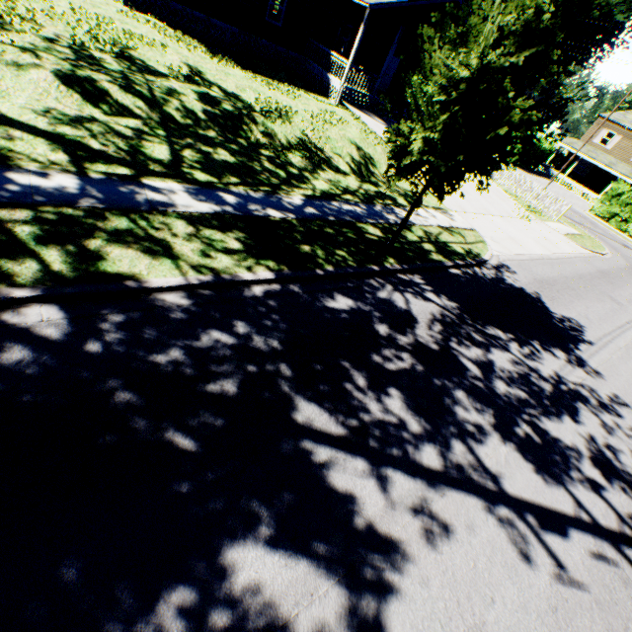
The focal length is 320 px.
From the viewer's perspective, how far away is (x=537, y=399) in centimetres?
666

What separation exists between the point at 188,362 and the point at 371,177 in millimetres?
11742

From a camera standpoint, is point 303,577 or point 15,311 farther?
point 15,311

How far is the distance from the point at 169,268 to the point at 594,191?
54.9 meters

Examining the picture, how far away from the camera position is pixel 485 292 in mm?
9484

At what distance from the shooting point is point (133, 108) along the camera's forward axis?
8.70 m

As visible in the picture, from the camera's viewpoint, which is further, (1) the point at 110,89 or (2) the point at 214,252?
(1) the point at 110,89

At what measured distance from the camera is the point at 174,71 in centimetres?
1102

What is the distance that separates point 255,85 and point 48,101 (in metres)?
8.55

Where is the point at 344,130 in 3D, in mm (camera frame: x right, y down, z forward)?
(1248, -8212, 14016)

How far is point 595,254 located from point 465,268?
50.7ft

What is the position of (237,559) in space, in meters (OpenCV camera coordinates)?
(-0.76, 2.34, 3.04)

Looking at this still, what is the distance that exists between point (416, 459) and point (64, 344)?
4.89 meters

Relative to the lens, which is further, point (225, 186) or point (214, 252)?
point (225, 186)

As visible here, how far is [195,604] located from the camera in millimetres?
2725

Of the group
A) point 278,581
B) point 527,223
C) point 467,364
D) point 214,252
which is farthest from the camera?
point 527,223

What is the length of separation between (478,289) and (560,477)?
5452 millimetres

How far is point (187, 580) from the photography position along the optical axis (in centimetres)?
281

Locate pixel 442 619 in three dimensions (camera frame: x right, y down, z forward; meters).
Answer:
(1.33, 3.19, 3.32)

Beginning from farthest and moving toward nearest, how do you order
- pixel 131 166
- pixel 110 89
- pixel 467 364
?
pixel 110 89 > pixel 131 166 > pixel 467 364

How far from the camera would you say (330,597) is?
3.10m

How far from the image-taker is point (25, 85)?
7.41m

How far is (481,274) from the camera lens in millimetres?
10414
